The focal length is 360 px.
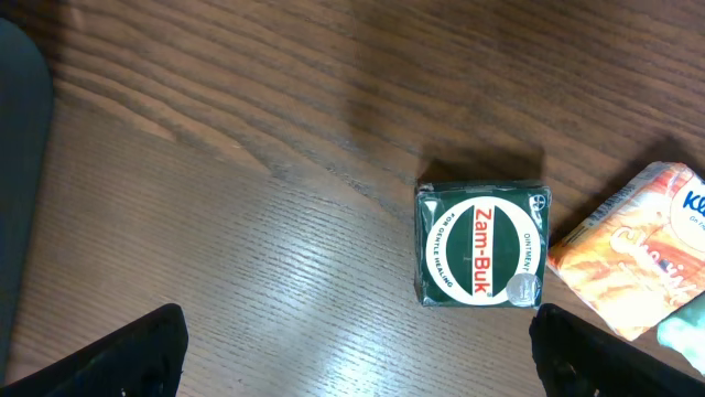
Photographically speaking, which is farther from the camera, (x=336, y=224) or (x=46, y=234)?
(x=46, y=234)

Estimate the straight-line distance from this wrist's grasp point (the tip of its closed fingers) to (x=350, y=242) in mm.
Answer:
114

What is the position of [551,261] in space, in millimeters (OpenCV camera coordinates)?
(101, 32, 183)

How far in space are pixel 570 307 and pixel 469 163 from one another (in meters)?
0.10

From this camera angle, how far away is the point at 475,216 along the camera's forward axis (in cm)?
17.2

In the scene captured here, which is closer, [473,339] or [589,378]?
[589,378]

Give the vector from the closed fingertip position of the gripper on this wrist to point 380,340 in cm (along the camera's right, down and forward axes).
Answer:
(1.6, 5.2, 12.3)

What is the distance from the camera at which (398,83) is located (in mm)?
189

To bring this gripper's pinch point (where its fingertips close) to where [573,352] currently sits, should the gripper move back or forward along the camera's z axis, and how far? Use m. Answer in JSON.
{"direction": "back", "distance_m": 0.021}

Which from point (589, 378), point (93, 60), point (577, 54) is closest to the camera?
point (589, 378)

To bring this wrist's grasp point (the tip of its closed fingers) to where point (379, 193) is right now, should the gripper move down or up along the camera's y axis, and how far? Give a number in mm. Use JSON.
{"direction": "up", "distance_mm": 37}

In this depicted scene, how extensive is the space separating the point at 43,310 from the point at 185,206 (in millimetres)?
134

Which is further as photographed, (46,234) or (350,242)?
(46,234)

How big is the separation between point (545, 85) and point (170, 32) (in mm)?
204

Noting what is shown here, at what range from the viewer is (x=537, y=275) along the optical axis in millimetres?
174

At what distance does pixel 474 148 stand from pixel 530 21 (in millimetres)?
67

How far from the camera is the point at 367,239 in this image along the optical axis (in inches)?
8.15

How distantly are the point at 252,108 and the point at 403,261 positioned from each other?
4.80 inches

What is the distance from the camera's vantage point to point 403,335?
21.6cm

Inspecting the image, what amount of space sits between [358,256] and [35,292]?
0.22 m

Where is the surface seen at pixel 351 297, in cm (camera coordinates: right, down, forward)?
(-0.2, 5.9, 21.5)

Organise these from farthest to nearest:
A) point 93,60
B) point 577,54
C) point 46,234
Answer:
point 46,234, point 93,60, point 577,54

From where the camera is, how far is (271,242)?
214 millimetres

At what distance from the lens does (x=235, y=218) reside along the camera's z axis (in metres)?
0.21

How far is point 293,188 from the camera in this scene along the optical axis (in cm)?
20.6

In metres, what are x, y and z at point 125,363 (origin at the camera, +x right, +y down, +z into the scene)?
(-0.049, 0.035, 0.076)

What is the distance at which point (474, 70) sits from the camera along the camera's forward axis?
0.603ft
